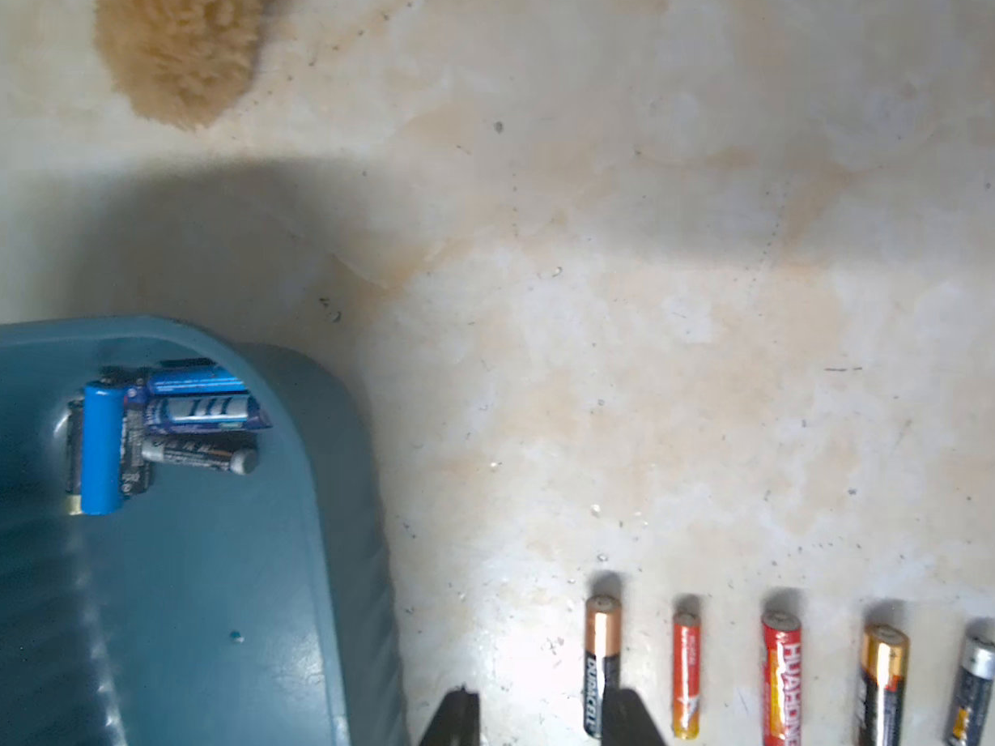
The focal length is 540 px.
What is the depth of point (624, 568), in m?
0.208
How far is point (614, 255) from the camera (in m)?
0.193
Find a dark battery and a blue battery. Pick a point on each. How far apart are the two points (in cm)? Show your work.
Dark battery: pixel (885, 650), depth ~ 18.8 cm
Blue battery: pixel (103, 396), depth ~ 20.6 cm
Difference across the image ~ 29.6 cm
Depth difference = 20.6 - 18.8 = 1.8 cm
Total distance = sqrt(difference across the image**2 + depth difference**2) = sqrt(29.6**2 + 1.8**2) = 29.7 cm
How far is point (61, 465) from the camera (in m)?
0.223
